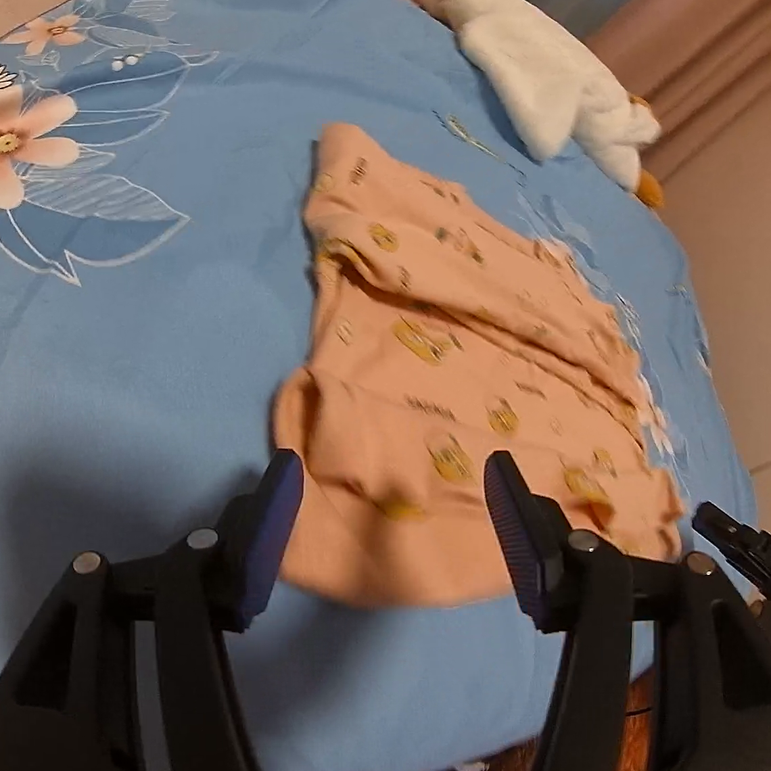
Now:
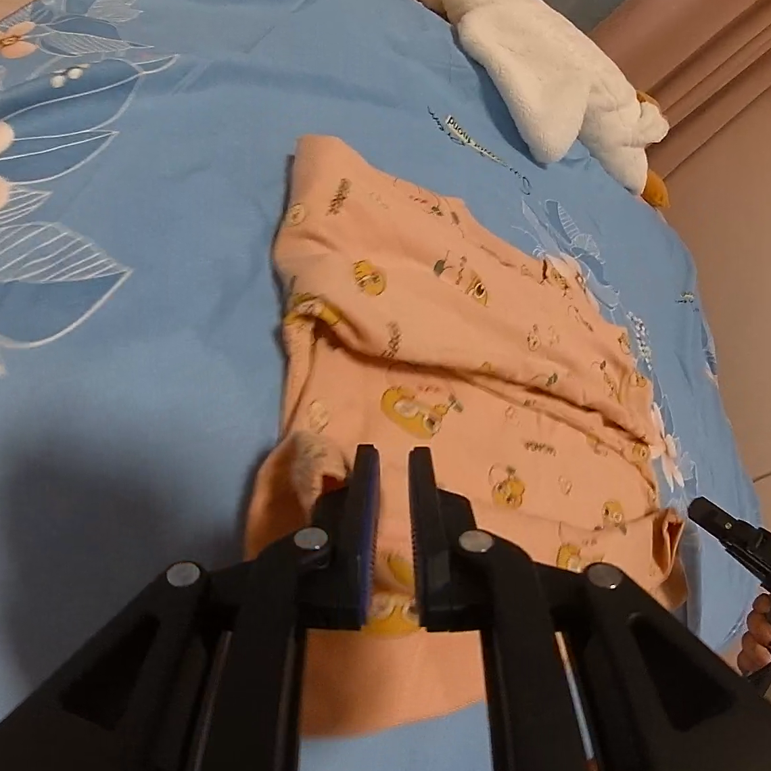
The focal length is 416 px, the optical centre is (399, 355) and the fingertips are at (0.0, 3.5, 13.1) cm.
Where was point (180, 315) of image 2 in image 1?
[228, 252]
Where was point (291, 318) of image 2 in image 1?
[322, 257]
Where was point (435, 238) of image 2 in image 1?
[440, 213]
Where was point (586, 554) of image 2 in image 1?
[580, 489]
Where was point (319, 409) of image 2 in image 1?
[344, 328]
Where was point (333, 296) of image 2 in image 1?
[356, 242]
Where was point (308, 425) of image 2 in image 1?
[336, 337]
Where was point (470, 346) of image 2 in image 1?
[469, 297]
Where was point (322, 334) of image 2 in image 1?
[346, 274]
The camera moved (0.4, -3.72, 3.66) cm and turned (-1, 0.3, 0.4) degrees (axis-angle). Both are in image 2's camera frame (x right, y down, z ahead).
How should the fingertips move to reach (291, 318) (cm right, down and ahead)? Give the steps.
Same point in image 1: (322, 257)
Lens distortion: small
With the camera's turn undone = (322, 257) rotated by (1, -0.3, -0.4) degrees = (319, 250)
Disparity in y = 250 − 318 = -68 px
Pixels from centre = 250 − 355 = -105 px
Depth = (focal length × move down − pixels from centre × move ahead) / disparity = (416 × (-3.72) − (-105) × 3.66) / (-68) = (-1547.52 − (-384.3)) / (-68) = -1163.22 / (-68) = 17.1 cm
Right of the camera ≈ -4.6 cm
Down from the camera ≈ -1.6 cm
Offset = (right, down, depth) − fingertips = (-4.6, -1.6, 17.1) − (0.0, 3.5, 13.1) = (-4.6, -5.1, 4.0) cm
Between the fingers? no
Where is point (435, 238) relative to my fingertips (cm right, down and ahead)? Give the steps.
Same point in image 1: (440, 213)
Lens distortion: too large to triangulate
Estimated depth ≈ 25.5 cm
Right of the camera ≈ 2.3 cm
Down from the camera ≈ -7.4 cm
Offset = (right, down, depth) − fingertips = (2.3, -7.4, 25.5) − (0.0, 3.5, 13.1) = (2.3, -10.9, 12.4) cm
Between the fingers? no
